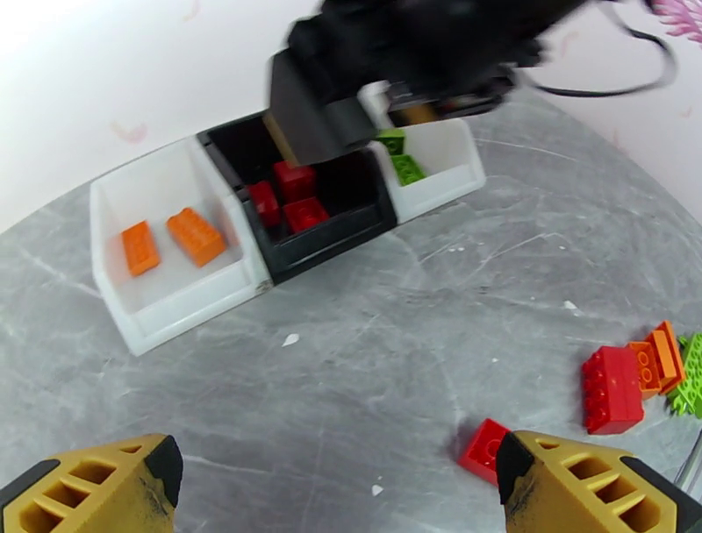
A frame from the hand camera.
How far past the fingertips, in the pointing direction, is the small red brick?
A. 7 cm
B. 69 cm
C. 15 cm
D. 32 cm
A
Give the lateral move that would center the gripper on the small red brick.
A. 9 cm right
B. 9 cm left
A
